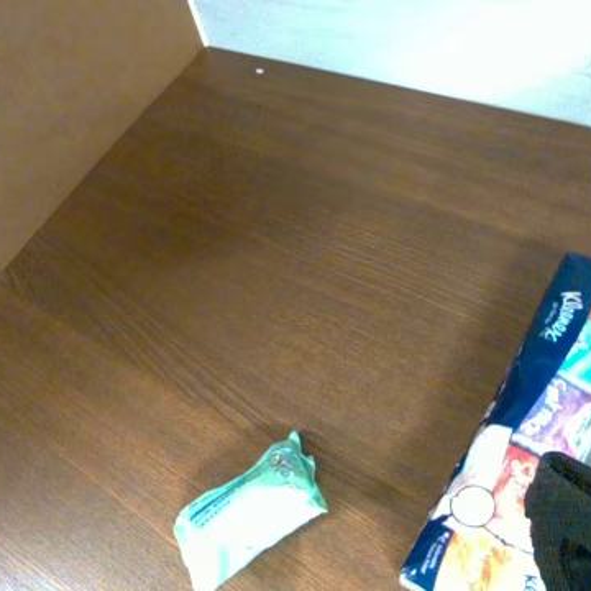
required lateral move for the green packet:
Left
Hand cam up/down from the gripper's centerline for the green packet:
Down
